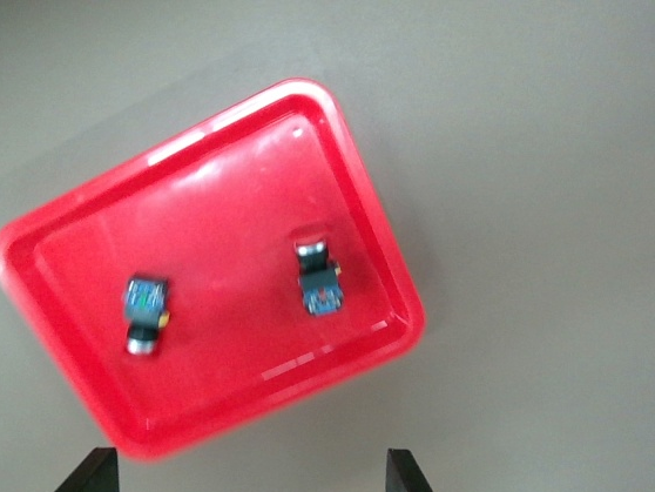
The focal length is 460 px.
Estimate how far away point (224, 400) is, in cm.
46.2
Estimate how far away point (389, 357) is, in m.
0.426
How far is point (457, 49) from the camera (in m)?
0.383
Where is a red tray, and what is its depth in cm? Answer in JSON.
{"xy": [207, 211], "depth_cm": 41.7}
